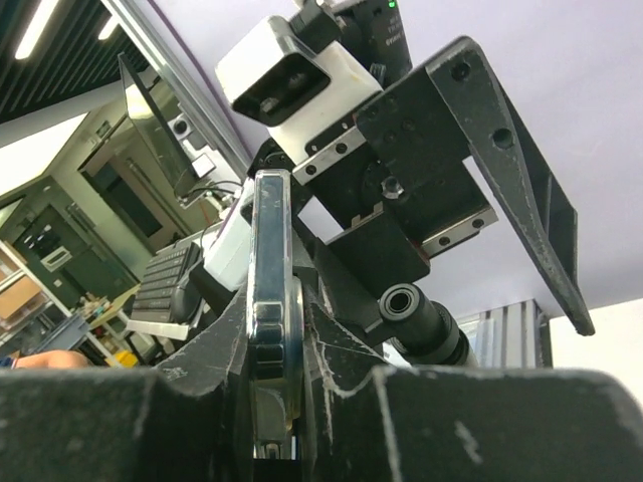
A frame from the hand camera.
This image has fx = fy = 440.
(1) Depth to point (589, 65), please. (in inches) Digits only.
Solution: 21.4
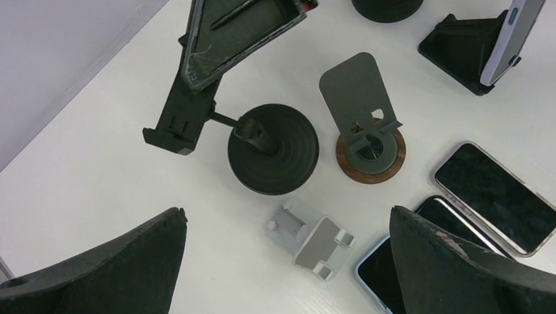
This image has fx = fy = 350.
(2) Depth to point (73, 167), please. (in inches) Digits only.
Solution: 22.1
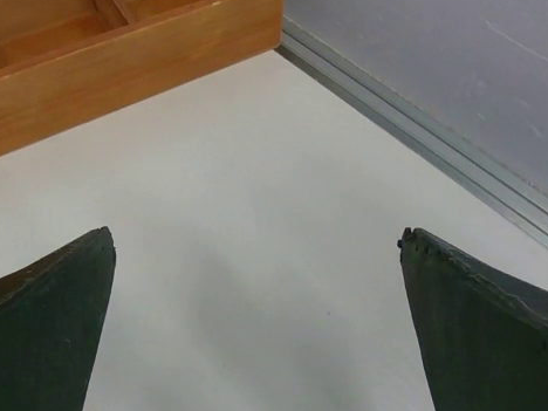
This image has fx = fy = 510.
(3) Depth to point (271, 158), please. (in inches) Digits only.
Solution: 10.7
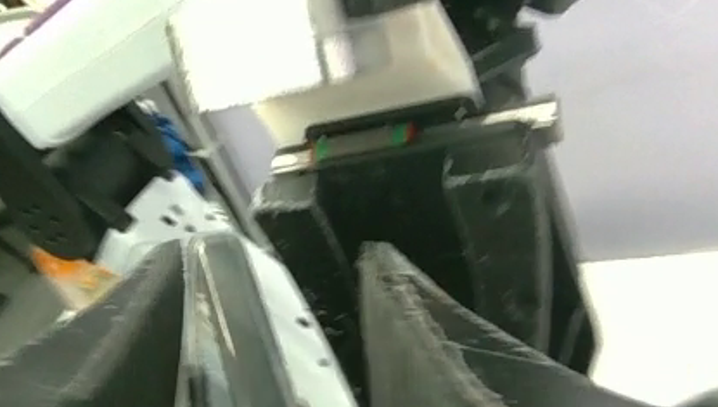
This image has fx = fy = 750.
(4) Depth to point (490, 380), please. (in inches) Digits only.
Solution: 3.3
